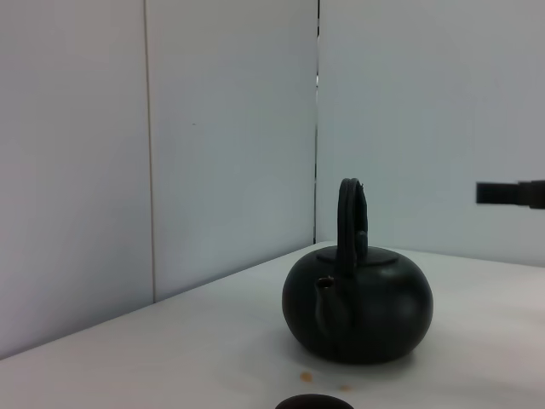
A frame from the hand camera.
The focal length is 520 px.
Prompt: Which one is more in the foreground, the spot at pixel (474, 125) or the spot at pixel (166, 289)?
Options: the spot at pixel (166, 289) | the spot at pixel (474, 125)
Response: the spot at pixel (166, 289)

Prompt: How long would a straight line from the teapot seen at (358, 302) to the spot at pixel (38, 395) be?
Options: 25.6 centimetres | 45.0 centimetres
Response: 25.6 centimetres

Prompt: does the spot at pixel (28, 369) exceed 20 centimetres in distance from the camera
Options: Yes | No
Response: Yes

